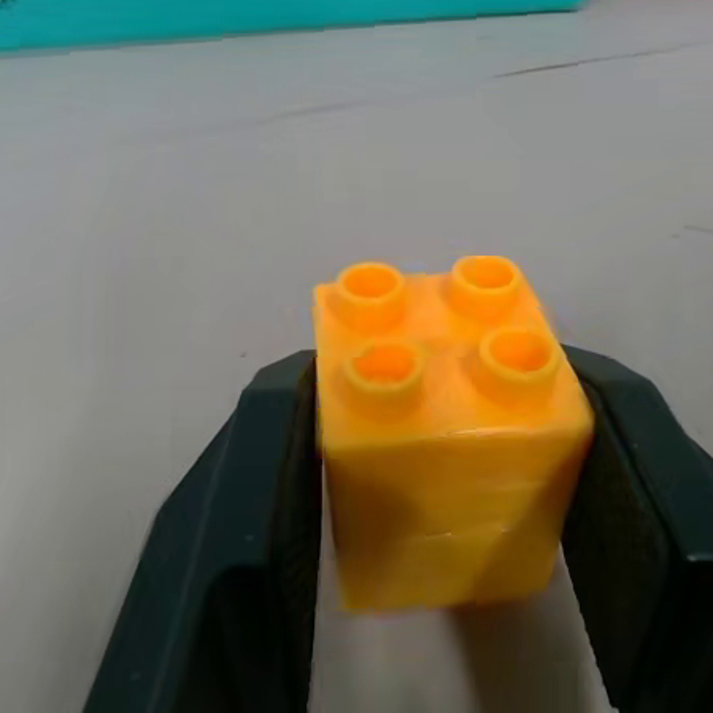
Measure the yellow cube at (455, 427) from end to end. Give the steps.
Real size ≈ 4.7 cm
Edge pixels: (445, 275), (467, 600)
Size in pixels = sqrt((467 - 445)^2 + (600 - 275)^2) = 326 px
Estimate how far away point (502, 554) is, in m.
0.085
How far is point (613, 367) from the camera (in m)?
0.081
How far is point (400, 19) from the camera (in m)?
0.252
